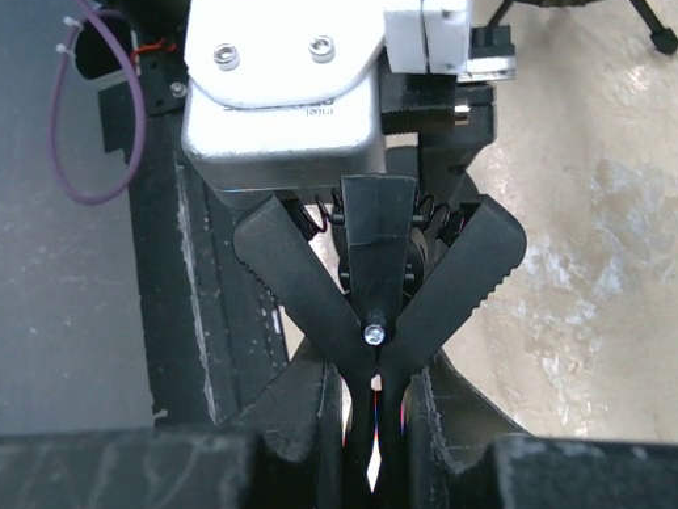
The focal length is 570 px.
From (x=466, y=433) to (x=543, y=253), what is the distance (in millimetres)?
348

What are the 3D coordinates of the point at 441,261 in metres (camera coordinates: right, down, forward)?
(0.019, 0.001, 0.104)

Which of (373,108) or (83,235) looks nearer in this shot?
(373,108)

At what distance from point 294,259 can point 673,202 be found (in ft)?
1.22

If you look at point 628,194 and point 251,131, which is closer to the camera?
point 251,131

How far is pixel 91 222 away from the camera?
1.663ft

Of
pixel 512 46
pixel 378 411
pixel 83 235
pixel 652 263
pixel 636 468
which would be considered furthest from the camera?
pixel 83 235

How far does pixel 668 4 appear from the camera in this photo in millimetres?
422

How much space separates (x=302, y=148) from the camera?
11.5cm

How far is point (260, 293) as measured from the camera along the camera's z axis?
0.45 metres

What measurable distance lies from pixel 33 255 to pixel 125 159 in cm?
11.5

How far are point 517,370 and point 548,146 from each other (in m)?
0.17

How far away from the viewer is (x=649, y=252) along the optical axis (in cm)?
38.1

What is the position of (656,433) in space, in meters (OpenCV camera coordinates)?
(0.206, 0.116, 0.352)

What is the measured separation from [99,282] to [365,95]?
1.404 ft

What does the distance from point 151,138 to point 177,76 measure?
59 millimetres

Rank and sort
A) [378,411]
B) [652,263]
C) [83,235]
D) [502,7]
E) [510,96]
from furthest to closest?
[83,235] > [510,96] > [502,7] > [652,263] > [378,411]

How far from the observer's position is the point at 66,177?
1.726 ft

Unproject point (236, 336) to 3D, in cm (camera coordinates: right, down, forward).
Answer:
(-7.8, 6.3, 44.6)

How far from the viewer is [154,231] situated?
487 mm

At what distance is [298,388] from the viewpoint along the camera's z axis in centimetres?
9.5

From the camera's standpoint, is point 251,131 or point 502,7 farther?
point 502,7

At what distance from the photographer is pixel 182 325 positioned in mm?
458
